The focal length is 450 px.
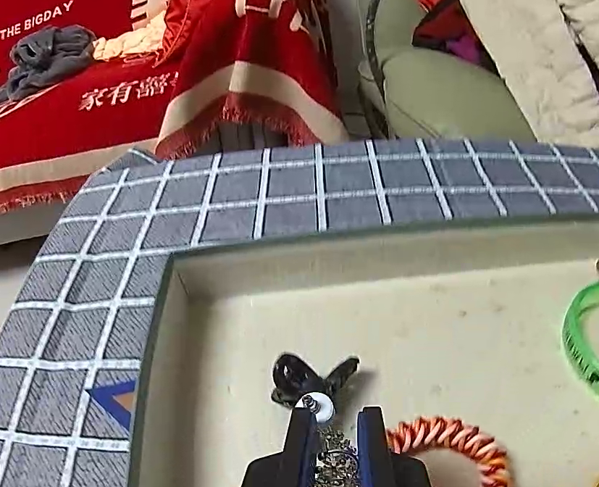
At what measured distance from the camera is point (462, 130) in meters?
0.526

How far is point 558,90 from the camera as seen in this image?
1.685 feet

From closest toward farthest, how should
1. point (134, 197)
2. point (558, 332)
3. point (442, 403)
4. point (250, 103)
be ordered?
point (442, 403) → point (558, 332) → point (134, 197) → point (250, 103)

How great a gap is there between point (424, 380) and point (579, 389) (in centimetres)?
7.3

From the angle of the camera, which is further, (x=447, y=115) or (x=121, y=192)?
(x=447, y=115)

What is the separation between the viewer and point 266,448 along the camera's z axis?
16.1 centimetres

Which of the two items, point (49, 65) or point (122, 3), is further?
point (122, 3)

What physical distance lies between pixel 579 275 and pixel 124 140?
83.8 cm

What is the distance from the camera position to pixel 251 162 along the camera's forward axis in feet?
1.108

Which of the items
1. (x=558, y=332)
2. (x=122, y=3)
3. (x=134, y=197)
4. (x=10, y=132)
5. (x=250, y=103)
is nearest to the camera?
(x=558, y=332)

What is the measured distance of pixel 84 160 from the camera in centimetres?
86.4

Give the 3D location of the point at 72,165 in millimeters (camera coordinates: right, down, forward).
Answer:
(-488, -180, 870)

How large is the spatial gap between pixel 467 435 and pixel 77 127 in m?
0.943

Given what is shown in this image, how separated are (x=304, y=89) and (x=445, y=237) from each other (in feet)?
2.058

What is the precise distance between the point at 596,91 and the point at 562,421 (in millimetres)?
516

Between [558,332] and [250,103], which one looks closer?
[558,332]

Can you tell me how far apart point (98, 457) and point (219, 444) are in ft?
0.187

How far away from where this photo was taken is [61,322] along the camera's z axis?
228mm

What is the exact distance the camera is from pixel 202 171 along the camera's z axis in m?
0.335

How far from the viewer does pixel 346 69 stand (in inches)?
58.13

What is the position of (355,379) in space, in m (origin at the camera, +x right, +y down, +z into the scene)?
(0.023, 0.058, 0.183)

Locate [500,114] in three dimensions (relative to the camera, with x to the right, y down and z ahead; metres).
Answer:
(0.260, -0.180, 0.536)

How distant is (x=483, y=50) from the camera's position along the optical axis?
26.87 inches
